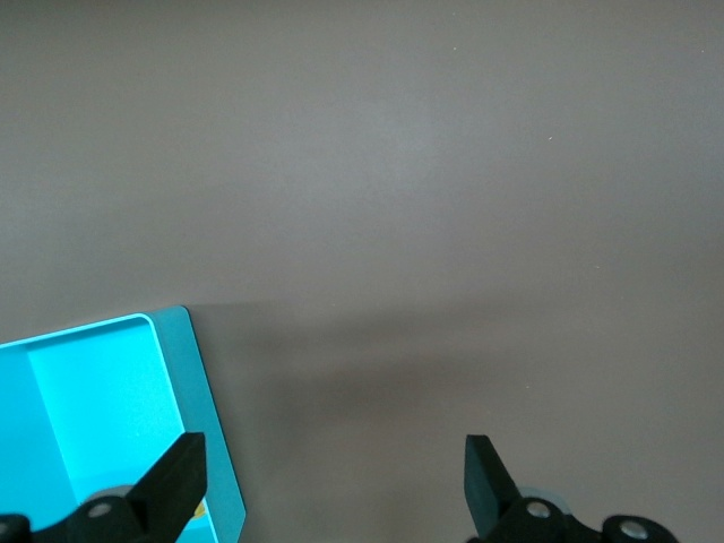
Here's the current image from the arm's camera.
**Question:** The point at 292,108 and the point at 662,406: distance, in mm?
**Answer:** 590 millimetres.

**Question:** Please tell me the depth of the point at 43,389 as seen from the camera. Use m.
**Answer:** 0.567 metres.

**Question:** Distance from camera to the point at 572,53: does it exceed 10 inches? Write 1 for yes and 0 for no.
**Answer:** 1

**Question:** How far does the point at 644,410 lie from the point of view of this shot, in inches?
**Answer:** 21.7 inches.

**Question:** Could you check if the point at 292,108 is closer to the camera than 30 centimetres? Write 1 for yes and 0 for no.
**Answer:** 0

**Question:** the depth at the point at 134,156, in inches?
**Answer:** 20.8 inches.

